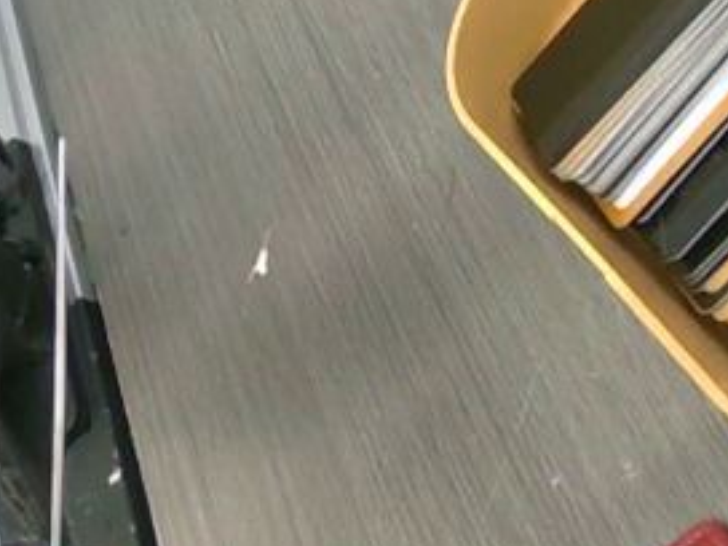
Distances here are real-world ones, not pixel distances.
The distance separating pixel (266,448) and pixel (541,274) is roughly 12.7 centimetres.
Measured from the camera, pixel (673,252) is 32.1 centimetres away.
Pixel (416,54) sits 44.5 centimetres from the camera.
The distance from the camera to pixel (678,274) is 32.3 centimetres.
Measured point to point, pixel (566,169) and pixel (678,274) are 4.1 centimetres apart.
